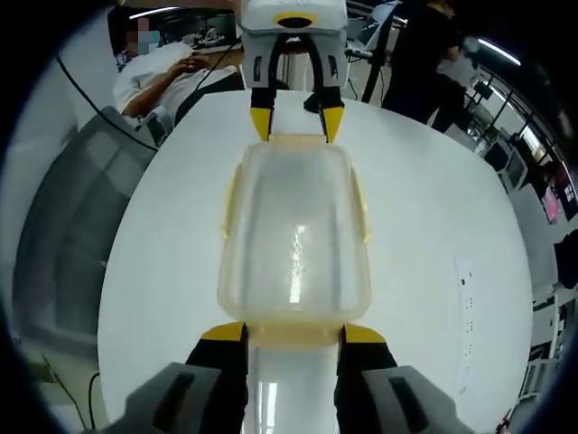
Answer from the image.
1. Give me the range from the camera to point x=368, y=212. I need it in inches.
10.2 inches.
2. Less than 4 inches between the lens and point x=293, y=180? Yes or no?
No.
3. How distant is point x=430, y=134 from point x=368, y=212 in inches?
17.4 inches.
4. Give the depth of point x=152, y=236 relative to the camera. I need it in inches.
8.7 inches.
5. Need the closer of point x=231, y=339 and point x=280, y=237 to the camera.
Point x=231, y=339.
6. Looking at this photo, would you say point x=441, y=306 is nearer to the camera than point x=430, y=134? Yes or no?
Yes.
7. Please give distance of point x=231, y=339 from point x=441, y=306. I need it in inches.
11.2 inches.
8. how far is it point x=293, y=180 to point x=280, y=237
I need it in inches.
2.8 inches.
